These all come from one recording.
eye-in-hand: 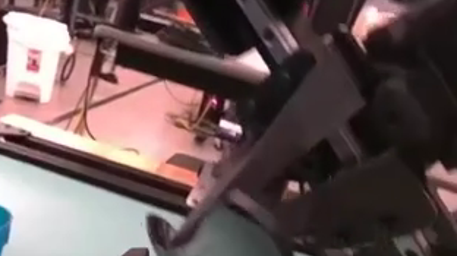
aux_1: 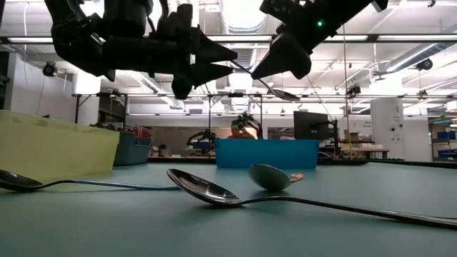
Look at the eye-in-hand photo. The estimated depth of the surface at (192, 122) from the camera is 4.13 m.
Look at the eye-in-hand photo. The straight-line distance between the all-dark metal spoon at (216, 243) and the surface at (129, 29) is 0.91 m.
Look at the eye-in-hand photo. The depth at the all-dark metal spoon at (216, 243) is 0.15 m.
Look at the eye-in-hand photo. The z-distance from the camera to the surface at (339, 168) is 0.19 m.
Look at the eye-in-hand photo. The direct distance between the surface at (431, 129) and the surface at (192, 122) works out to 3.98 m.
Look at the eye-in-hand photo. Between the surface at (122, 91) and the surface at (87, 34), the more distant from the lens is the surface at (87, 34).
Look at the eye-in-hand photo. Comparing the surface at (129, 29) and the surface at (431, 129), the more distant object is the surface at (129, 29).
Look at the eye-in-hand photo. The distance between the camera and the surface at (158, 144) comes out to 3.52 m.
